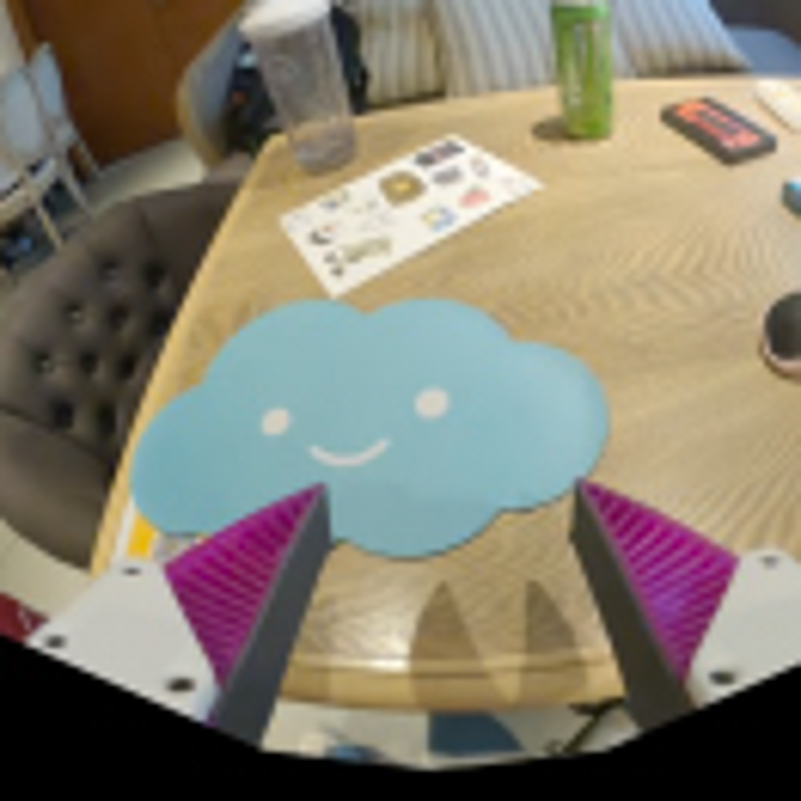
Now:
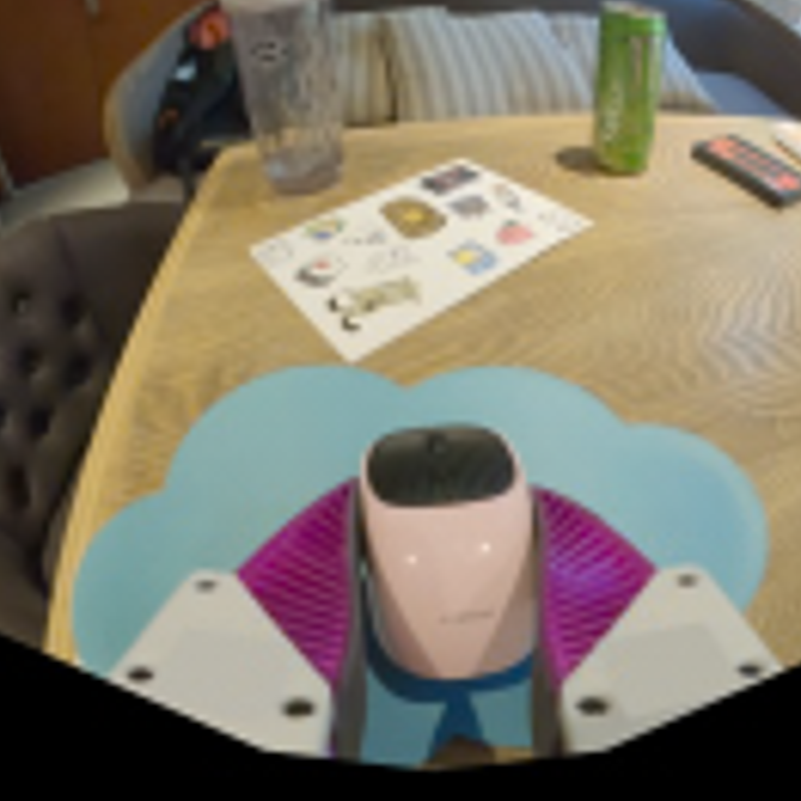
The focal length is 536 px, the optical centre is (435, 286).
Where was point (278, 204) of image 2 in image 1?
[304, 181]
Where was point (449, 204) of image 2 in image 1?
[432, 175]
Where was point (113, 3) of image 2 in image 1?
out of view
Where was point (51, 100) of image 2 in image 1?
[129, 86]
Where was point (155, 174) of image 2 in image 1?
[228, 151]
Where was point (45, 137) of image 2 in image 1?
[126, 120]
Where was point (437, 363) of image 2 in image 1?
[391, 297]
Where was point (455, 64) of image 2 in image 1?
[494, 36]
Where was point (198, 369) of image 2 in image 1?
[234, 306]
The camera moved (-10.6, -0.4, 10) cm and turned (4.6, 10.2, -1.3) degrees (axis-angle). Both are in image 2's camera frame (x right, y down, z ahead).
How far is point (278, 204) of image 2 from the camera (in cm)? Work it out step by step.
Same point in image 1: (304, 181)
Lens distortion: small
Without the rotation = (304, 181) rotated by (-4.6, -10.2, 1.3) degrees = (202, 216)
Parallax in x = 202 - 278 = -76 px
Pixels from centre = 202 - 435 = -233 px
Depth = (focal length * move right - pixels from centre * move ahead) / parallax = (536 * (-10.6) - (-233) * 10) / (-76) = (-5681.6 - (-2330)) / (-76) = -3351.6 / (-76) = 44.1 cm
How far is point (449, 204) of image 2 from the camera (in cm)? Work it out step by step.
Same point in image 1: (432, 175)
Lens distortion: small
Without the rotation = (432, 175) rotated by (-4.6, -10.2, 1.3) degrees = (338, 217)
Parallax in x = 338 - 449 = -111 px
Pixels from centre = 338 - 435 = -97 px
Depth = (focal length * move right - pixels from centre * move ahead) / parallax = (536 * (-10.6) - (-97) * 10) / (-111) = (-5681.6 - (-970)) / (-111) = -4711.6 / (-111) = 42.4 cm
